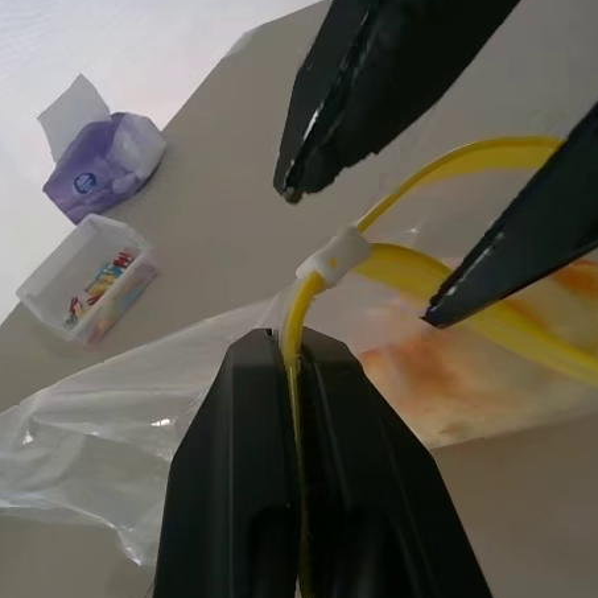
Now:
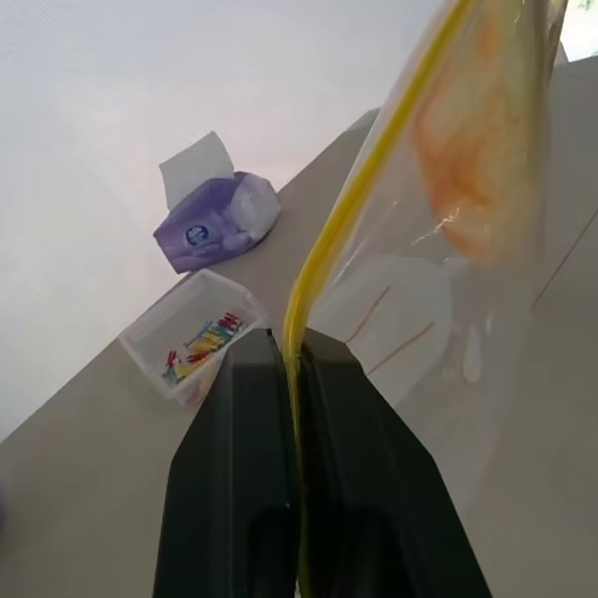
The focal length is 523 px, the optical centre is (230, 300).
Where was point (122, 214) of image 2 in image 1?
[13, 175]
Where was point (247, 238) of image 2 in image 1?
[134, 178]
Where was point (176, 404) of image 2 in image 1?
[78, 345]
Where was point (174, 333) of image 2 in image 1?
[73, 280]
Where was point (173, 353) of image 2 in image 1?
[75, 299]
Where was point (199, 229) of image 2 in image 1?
[87, 176]
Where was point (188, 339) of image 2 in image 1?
[87, 284]
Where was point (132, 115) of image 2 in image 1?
[3, 69]
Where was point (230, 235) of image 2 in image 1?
[118, 178]
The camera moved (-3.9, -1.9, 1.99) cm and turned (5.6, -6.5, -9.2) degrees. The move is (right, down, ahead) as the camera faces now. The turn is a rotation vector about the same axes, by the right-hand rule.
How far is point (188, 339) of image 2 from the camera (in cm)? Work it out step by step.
Match in image 1: (87, 284)
Lens distortion: small
With the camera's turn undone = (87, 284) rotated by (-5.6, 6.5, 9.2) degrees = (149, 317)
Parallax in x = 149 - 188 = -39 px
Pixels from centre = 149 - 230 = -81 px
Depth = (focal length * move right - pixels from centre * move ahead) / parallax = (523 * (-3.9) - (-81) * 1.99) / (-39) = (-2039.7 - (-161.19)) / (-39) = -1878.51 / (-39) = 48.2 cm
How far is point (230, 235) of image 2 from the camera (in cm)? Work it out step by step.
Match in image 1: (118, 178)
Lens distortion: small
With the camera's turn undone = (118, 178) rotated by (-5.6, 6.5, 9.2) degrees = (196, 221)
Parallax in x = 196 - 230 = -34 px
Pixels from centre = 196 - 230 = -34 px
Depth = (focal length * move right - pixels from centre * move ahead) / parallax = (523 * (-3.9) - (-34) * 1.99) / (-34) = (-2039.7 - (-67.66)) / (-34) = -1972.04 / (-34) = 58.0 cm
